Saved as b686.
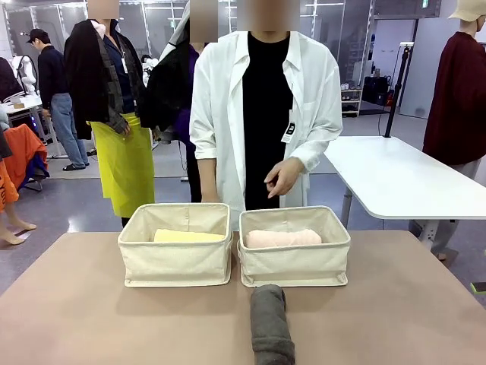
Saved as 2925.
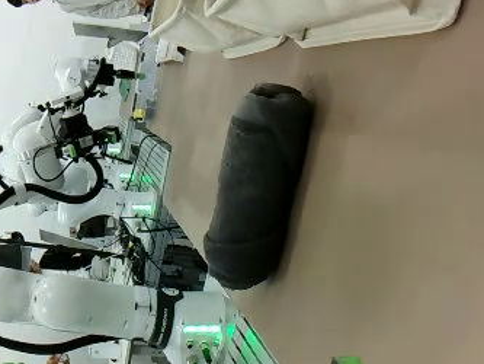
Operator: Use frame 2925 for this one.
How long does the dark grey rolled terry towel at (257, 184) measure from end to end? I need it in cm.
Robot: Approx. 21.4 centimeters.
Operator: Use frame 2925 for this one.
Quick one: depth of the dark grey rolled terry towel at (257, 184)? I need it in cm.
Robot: Approx. 50.6 centimeters.
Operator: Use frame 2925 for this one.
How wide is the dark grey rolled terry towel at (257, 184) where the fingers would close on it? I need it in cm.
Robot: Approx. 8.1 centimeters.
